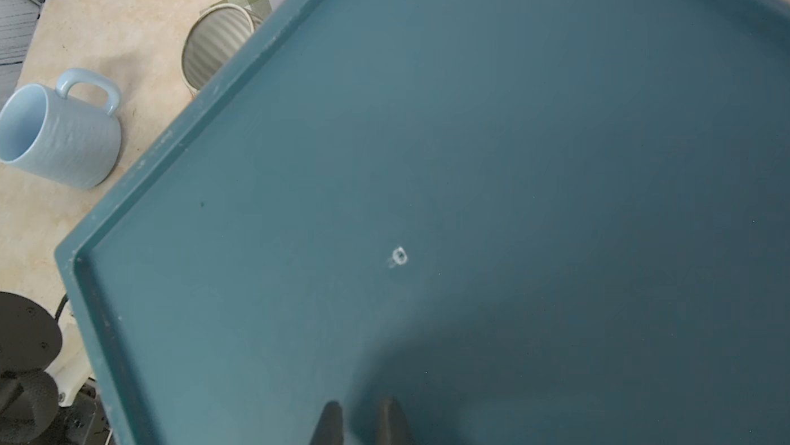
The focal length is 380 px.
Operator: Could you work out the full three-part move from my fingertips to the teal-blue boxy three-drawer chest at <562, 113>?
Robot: Go 5.3 centimetres right, 5.8 centimetres up and 4.0 centimetres forward.
